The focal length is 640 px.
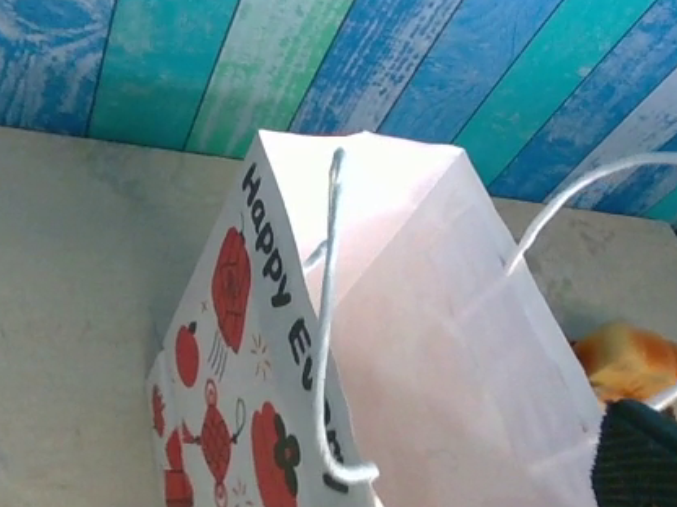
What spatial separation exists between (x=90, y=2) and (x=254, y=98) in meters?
0.17

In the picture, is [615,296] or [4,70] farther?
[615,296]

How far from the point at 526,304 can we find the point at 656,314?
0.58 metres

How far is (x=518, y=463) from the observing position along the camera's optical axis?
11.50 inches

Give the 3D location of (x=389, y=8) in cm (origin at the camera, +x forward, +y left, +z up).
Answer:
(54.7, -4.4, 21.3)

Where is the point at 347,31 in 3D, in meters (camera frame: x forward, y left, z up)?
(0.555, -0.008, 0.197)

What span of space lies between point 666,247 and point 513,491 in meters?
0.71

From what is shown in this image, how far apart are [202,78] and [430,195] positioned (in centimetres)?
31.2

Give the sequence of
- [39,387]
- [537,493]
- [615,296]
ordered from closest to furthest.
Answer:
[537,493], [39,387], [615,296]

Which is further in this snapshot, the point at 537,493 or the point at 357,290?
the point at 357,290

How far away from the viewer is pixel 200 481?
13.64 inches

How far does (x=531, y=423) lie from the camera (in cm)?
28.5

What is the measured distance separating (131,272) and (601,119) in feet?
1.80

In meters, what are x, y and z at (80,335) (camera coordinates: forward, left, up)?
(0.453, 0.188, -0.060)

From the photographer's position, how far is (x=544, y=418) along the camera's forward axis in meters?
0.28

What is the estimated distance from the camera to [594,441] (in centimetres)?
26.0

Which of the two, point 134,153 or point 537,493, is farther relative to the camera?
point 134,153

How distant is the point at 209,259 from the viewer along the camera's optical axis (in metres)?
0.33

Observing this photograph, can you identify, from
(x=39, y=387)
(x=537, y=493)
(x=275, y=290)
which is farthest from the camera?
(x=39, y=387)

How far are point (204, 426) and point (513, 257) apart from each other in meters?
0.18

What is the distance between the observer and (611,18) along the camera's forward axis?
2.018 ft

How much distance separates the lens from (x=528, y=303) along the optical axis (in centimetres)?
28.5

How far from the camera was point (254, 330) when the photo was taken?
0.28m
